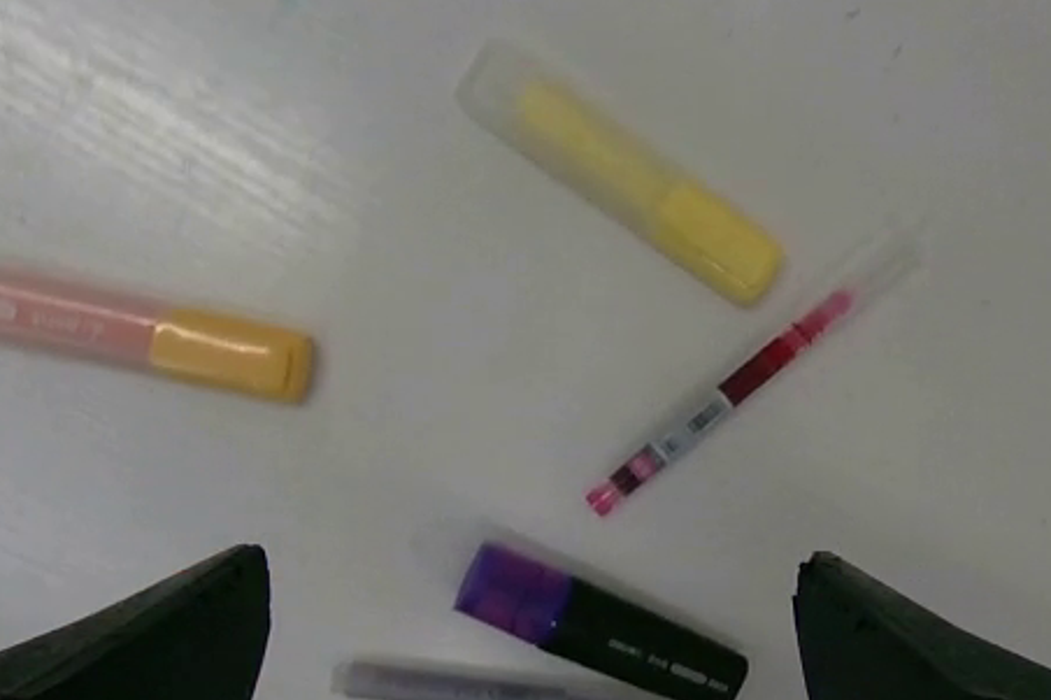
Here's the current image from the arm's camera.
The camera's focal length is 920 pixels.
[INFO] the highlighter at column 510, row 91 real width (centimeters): 2.4
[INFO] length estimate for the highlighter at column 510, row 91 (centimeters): 11.7
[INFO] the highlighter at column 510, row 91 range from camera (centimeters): 28.9
